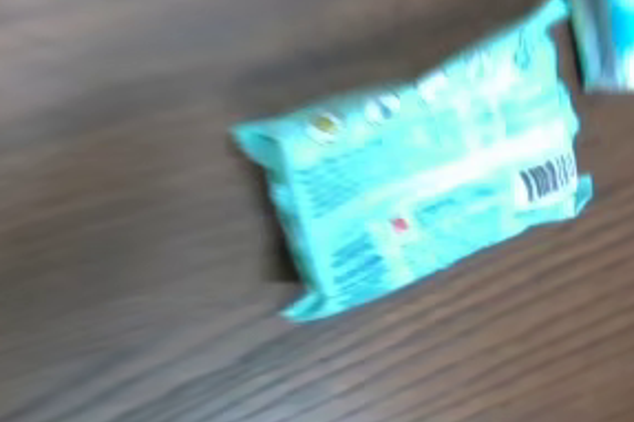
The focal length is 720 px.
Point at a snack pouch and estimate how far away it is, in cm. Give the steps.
Location: (423, 166)
Edge pixels: (281, 223), (569, 104)
Size in pixels = √((569 - 281)² + (223 - 104)²) = 312 px
Physical size ≈ 11.2 cm
Depth = focal length · physical size / size in pixels = 720 · 11.2 / 312 = 25.8 cm
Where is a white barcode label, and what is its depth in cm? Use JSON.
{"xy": [544, 184], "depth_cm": 25.3}
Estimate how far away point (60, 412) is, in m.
0.270
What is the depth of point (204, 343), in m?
0.273
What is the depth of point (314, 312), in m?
0.252
